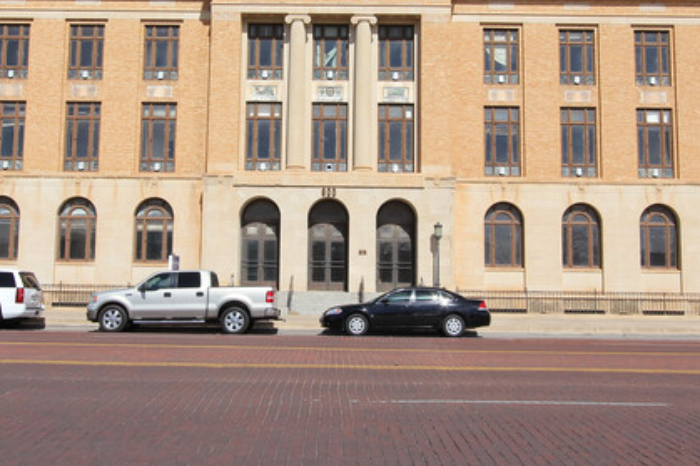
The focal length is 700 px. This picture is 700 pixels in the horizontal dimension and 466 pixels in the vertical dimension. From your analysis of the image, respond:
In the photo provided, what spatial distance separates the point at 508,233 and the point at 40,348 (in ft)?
69.0

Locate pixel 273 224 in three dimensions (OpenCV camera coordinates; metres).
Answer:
(-3.35, -0.38, 30.28)

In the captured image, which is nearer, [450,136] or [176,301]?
[176,301]

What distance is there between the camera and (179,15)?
100.0 feet

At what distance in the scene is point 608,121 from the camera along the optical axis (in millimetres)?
30680

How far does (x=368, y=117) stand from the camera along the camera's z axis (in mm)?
29813

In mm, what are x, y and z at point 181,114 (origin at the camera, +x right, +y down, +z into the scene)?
(-7431, -5223, 30258)

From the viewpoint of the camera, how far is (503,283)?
3036cm

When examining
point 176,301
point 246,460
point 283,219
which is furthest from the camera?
point 283,219

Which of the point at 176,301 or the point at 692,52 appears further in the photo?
the point at 692,52

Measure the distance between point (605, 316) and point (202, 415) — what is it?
76.5 ft

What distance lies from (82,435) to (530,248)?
83.3 feet

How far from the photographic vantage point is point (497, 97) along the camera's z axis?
30.8 m

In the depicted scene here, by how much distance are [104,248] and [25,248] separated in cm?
332

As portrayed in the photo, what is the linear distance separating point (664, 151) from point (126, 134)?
23.6 meters

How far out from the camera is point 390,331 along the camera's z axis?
20.8 metres

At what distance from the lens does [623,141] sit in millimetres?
30672

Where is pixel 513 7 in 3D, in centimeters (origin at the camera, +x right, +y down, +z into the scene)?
(729, -1007, 3096)

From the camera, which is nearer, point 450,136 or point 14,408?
point 14,408

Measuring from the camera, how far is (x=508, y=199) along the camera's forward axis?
3034 centimetres

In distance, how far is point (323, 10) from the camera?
29.9m

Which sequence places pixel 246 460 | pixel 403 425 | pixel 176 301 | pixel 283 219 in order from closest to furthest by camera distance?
1. pixel 246 460
2. pixel 403 425
3. pixel 176 301
4. pixel 283 219

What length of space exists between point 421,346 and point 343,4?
59.3ft
